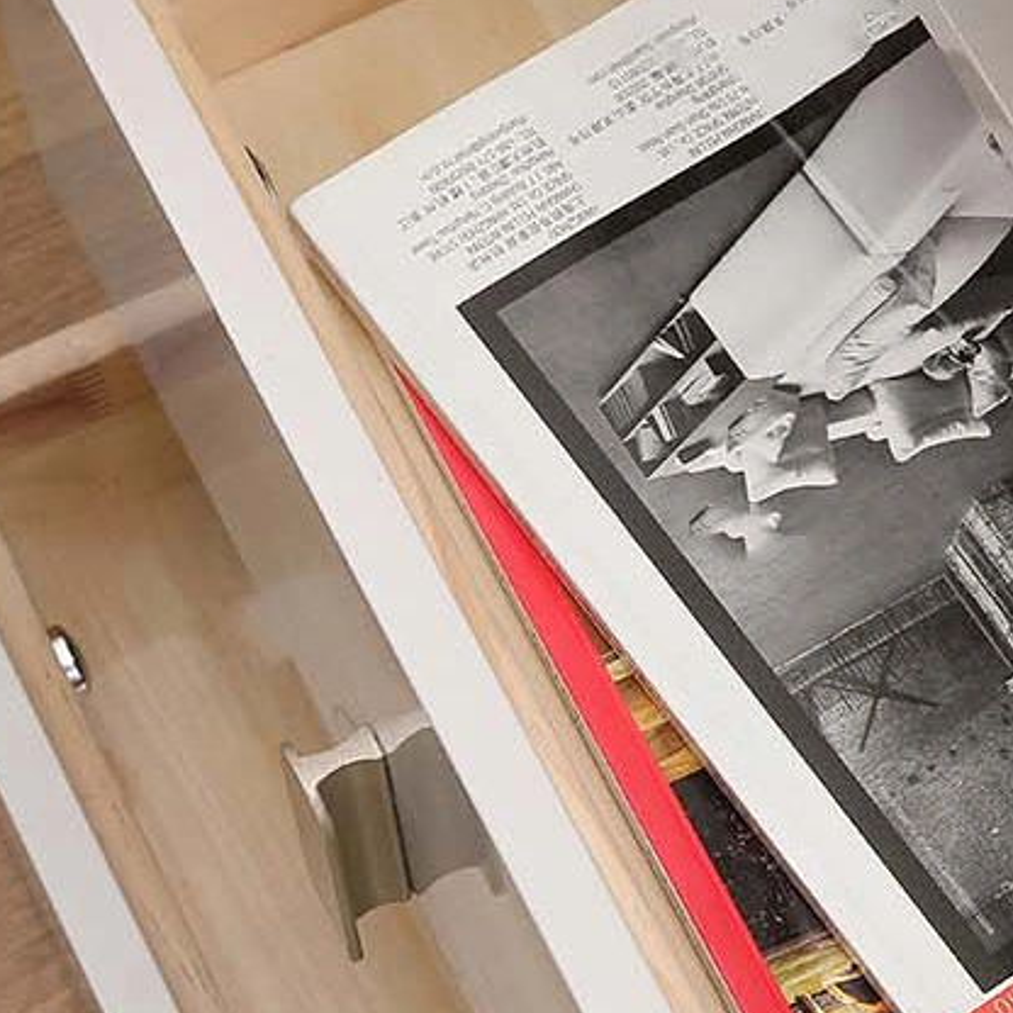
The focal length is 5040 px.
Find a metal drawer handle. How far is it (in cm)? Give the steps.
Pixel: (381, 819)
Endpoints: (359, 958), (383, 724)
Apparent span = sqrt((383 - 359)**2 + (958 - 724)**2) = 235 px
True span ~ 5.1 cm
Depth = focal length * true span / apparent span = 5040 * 5.1 / 235 = 109.4 cm
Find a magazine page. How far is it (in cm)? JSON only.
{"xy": [890, 524], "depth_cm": 113.5}
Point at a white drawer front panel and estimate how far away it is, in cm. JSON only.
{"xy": [546, 907], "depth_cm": 99.1}
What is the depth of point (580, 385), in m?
1.138
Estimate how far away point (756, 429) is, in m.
1.142
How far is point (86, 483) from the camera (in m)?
1.338
